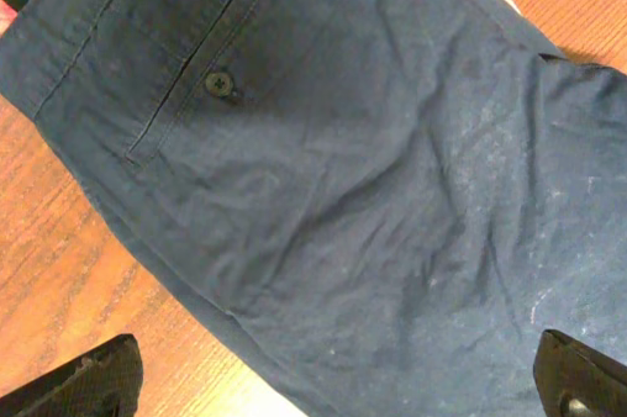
Q: Teleop here — fingers closer to the navy cloth at (402, 191) or the dark button at (219, 79)? Reply in plain English.
A: In the comparison of the navy cloth at (402, 191) and the dark button at (219, 79), the gripper's nearest is the navy cloth.
